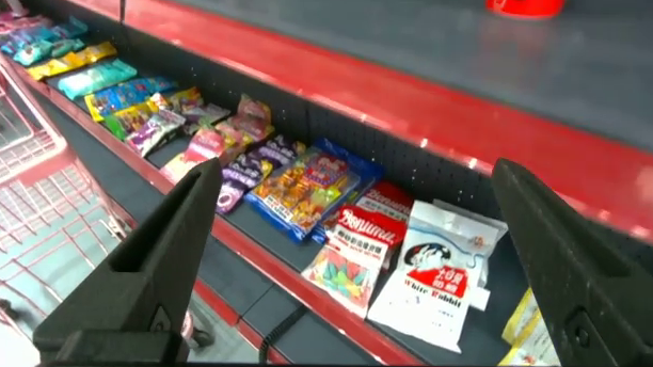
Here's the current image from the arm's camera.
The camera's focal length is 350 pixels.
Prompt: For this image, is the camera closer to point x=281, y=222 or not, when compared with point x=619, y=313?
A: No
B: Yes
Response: A

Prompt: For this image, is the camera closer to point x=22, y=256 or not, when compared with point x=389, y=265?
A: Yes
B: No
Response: B

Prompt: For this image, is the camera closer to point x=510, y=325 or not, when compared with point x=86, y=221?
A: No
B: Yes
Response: B

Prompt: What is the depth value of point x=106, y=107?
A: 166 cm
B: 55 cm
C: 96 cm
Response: C

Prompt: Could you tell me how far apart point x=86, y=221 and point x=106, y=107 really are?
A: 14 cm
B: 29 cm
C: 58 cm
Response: C

